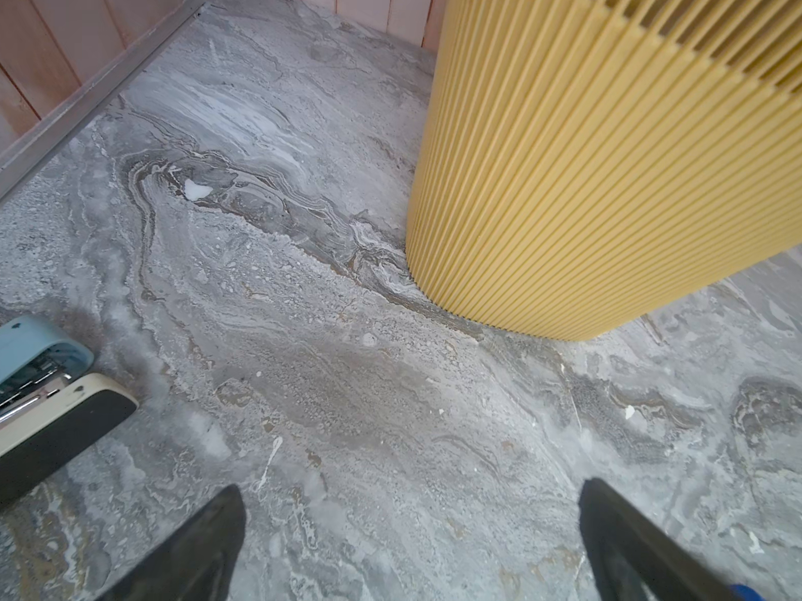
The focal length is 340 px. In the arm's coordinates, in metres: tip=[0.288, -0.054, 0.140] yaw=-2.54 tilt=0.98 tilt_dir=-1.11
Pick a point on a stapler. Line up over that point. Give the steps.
Stapler: at (22, 408)
Going straight down, the gripper lands at: (361, 506)
Error right in the picture ~ -0.173 m
Error up in the picture ~ 0.041 m
Picture right, in the arm's axes = (cos(yaw), sin(yaw)) = (cos(-2.54), sin(-2.54)) = (-0.824, -0.566)
Picture up, in the arm's axes = (-sin(yaw), cos(yaw)) = (0.566, -0.824)
Move = error right * picture right + error up * picture up = -0.173 * (-0.824, -0.566) + 0.041 * (0.566, -0.824) = (0.166, 0.064) m
Goal = tip + move = (0.288, -0.054) + (0.166, 0.064) = (0.454, 0.010) m
Length of the move = sqrt(0.166**2 + 0.064**2) = 0.178 m
Lined up to begin with (within 0.02 m)? 0.178 >= 0.02, so no
